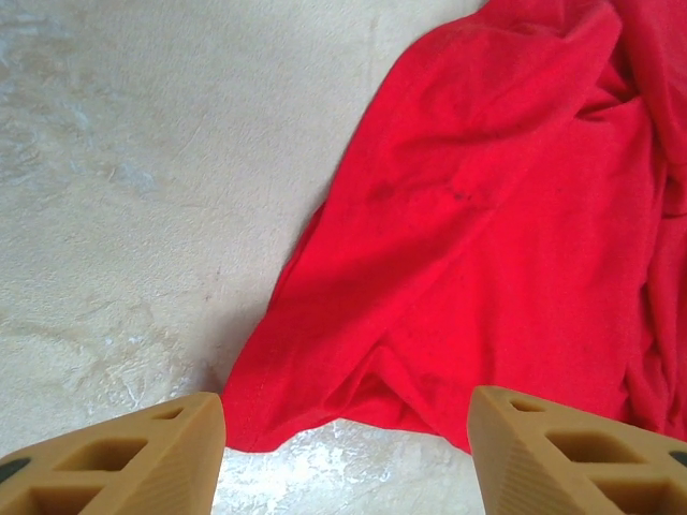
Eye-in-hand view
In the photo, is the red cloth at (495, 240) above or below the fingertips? Above.
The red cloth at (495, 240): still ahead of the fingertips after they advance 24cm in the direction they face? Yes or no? No.
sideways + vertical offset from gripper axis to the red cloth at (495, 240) Right: 9.5cm and down: 3.4cm.
